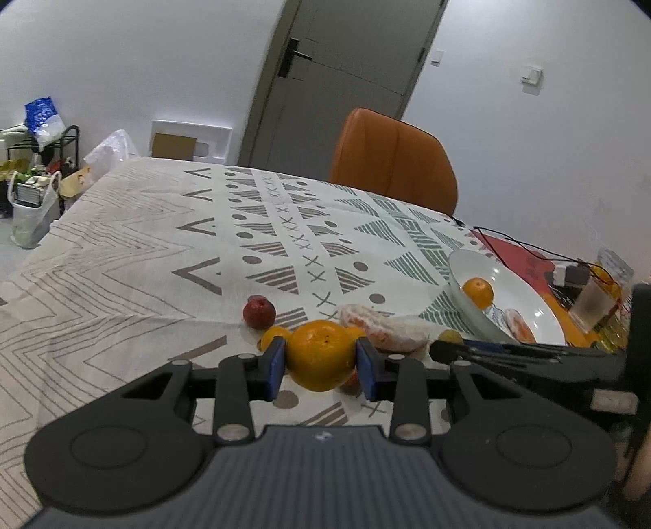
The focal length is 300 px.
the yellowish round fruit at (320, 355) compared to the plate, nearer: the yellowish round fruit
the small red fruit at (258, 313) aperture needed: 0.026 m
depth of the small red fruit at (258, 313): 0.224 m
